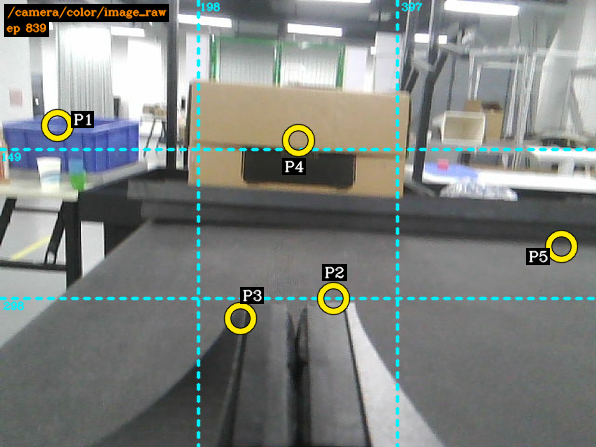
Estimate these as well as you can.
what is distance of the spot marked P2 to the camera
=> Around 622 mm
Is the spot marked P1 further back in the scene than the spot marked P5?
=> Yes
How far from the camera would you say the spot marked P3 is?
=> Around 103 mm
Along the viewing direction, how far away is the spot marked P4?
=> Around 945 mm
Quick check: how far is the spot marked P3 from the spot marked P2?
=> Around 534 mm
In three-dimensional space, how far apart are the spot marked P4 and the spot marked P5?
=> Around 567 mm
